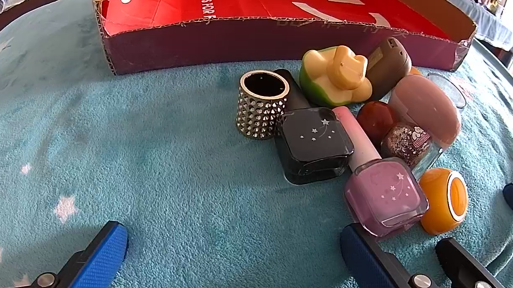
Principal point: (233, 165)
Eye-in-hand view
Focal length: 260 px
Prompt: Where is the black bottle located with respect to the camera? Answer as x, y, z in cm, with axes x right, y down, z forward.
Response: (3.8, -0.3, 11.6)

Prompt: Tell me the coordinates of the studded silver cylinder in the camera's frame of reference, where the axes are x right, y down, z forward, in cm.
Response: (1.0, -2.5, 12.5)

